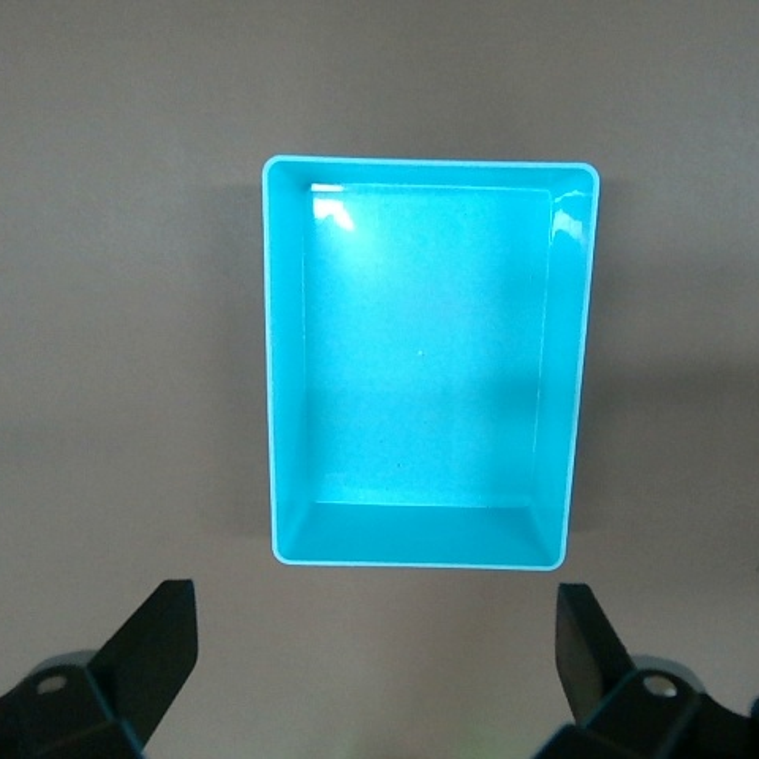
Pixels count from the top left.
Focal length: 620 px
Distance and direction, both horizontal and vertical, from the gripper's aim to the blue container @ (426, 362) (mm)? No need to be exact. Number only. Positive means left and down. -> [-20, -48]
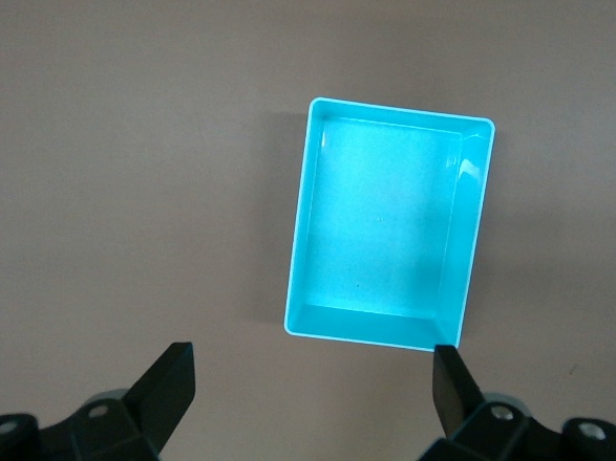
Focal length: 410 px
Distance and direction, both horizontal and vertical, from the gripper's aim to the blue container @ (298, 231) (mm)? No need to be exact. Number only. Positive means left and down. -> [+45, -6]
